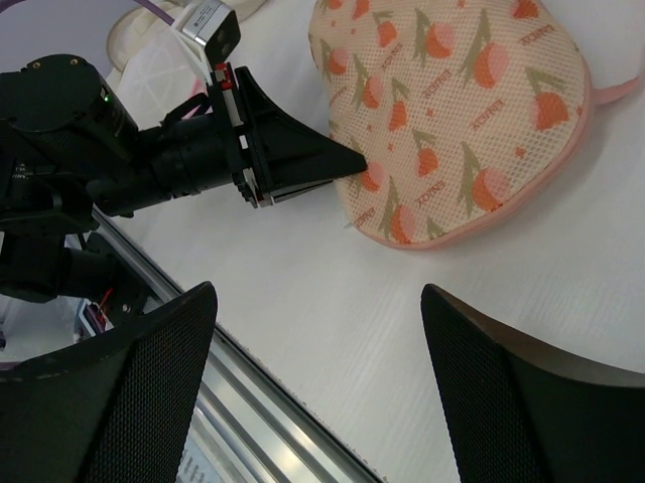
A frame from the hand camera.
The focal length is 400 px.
[INFO] more distant of the point at <239, 224> / the point at <521, 341>: The point at <239, 224>.
[INFO] depth of the point at <572, 279>: 9.2 inches.
[INFO] farther one between the point at <364, 339> and the point at <65, 94>: The point at <364, 339>.
[INFO] measured depth of the point at <491, 59>: 9.5 inches.
[INFO] camera depth of the point at <537, 145>: 8.7 inches.
[INFO] distance between the point at <65, 94> and the point at <239, 224>: 8.6 inches.
